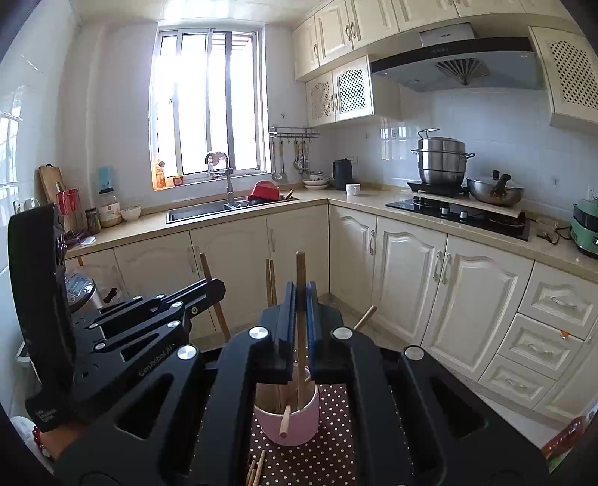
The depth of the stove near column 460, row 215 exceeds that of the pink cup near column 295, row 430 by 0.68 meters.
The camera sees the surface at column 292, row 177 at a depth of 1.92 meters.
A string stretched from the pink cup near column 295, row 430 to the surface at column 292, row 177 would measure 1.87 meters.
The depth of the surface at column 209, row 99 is 1.47 meters.
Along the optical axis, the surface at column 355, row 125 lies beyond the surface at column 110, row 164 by 0.57 meters.
